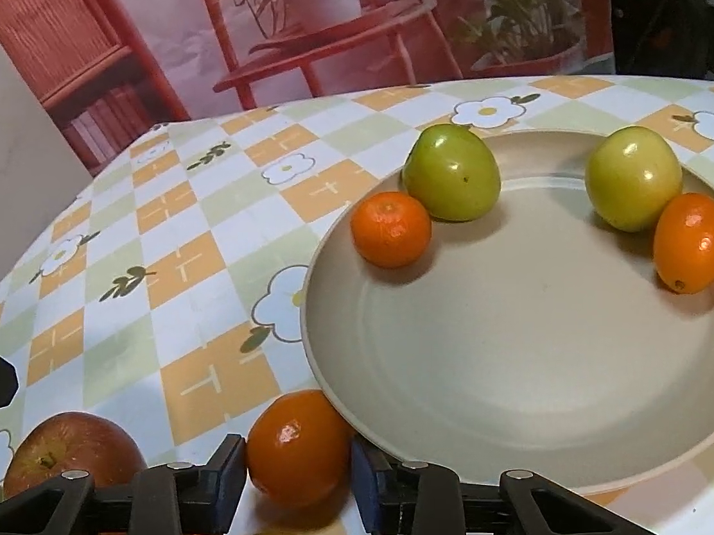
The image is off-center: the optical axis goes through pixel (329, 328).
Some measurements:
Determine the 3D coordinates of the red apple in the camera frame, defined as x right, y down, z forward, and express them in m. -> (-0.074, 0.040, 0.157)
